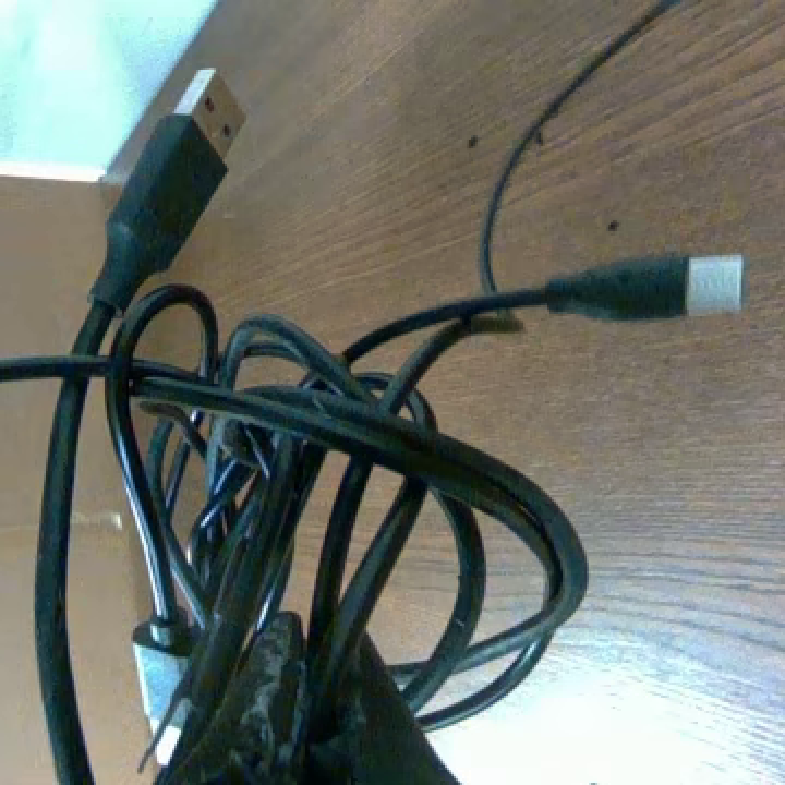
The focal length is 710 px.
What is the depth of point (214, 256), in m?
0.579
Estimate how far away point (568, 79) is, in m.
0.265
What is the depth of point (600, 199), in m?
0.256
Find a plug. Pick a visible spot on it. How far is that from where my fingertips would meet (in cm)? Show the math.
Where the fingertips would meet: pixel (323, 650), depth ≈ 9.5 cm
Plug: pixel (179, 173), depth ≈ 12.9 cm
Ahead = object depth - fingertip depth = 12.9 - 9.5 = 3.4 cm
Right of the fingertips ≈ -2.6 cm
Down from the fingertips ≈ -7.5 cm
Total distance = √(ahead² + right² + down²) = √(3.4² + (-2.6)² + (-7.5)²) = 8.6 cm
